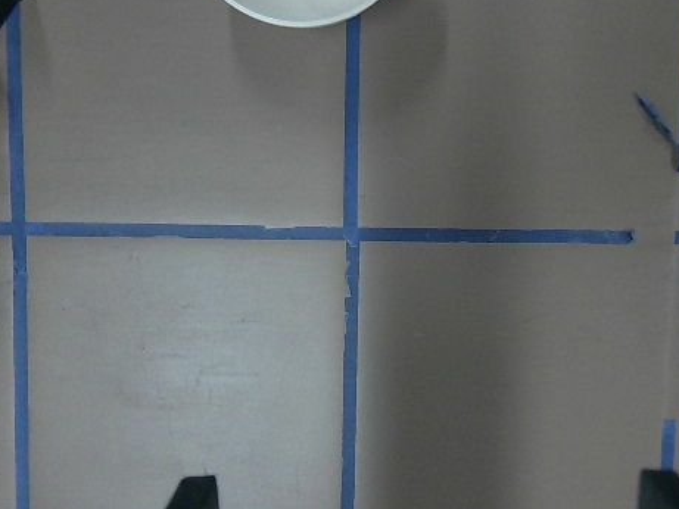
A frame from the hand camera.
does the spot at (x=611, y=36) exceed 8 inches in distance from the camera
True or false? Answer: true
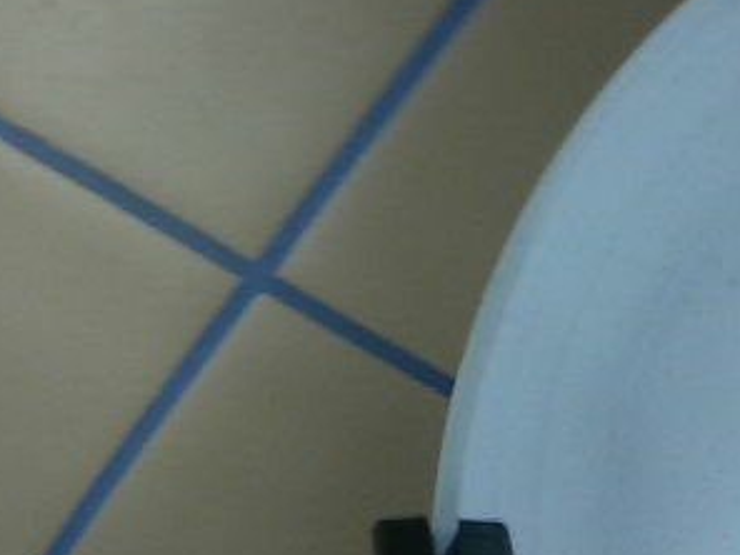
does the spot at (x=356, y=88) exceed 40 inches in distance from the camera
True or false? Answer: false
